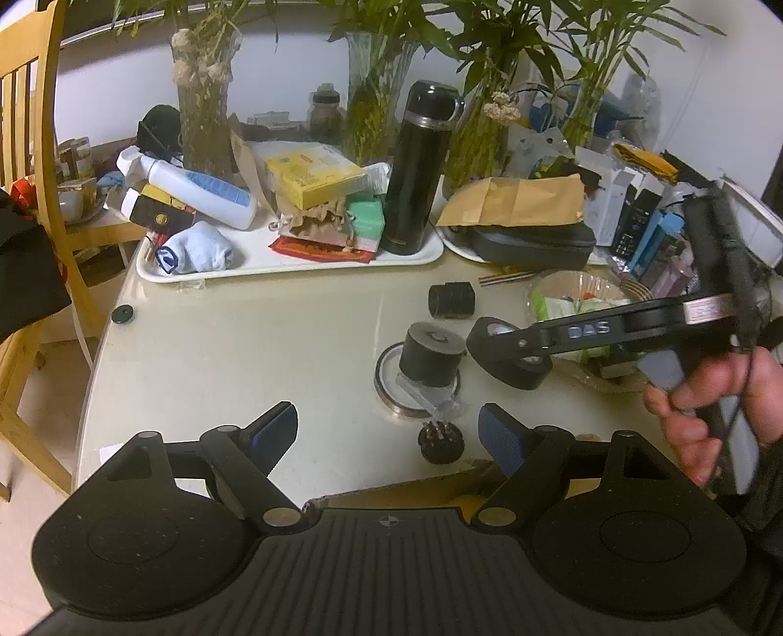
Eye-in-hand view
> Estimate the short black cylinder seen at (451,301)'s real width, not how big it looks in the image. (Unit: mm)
55
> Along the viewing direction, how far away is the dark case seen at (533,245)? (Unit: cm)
46.9
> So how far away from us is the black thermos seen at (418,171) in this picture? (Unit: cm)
42.7
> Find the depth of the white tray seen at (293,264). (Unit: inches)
17.2
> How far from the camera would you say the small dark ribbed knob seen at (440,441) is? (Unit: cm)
30.0
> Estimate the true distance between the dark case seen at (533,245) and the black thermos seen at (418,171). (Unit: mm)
187
